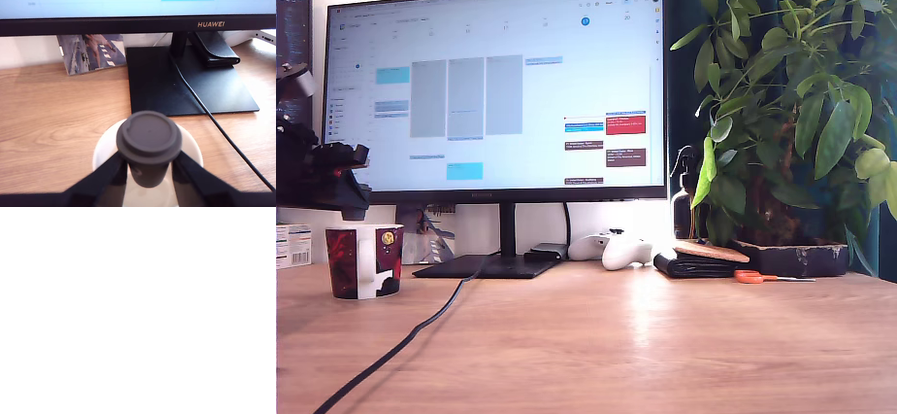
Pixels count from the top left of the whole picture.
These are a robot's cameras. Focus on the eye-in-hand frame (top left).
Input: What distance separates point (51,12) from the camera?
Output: approximately 23.1 centimetres
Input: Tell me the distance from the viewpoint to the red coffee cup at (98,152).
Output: approximately 17.1 centimetres
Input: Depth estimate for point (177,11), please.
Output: approximately 24.4 centimetres
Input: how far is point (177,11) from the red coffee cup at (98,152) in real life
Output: approximately 18.3 centimetres
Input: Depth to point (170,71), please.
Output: approximately 37.0 centimetres
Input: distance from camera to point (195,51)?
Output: approximately 41.5 centimetres
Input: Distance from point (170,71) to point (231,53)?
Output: approximately 11.6 centimetres
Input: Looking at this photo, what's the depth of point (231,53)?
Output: approximately 37.6 centimetres
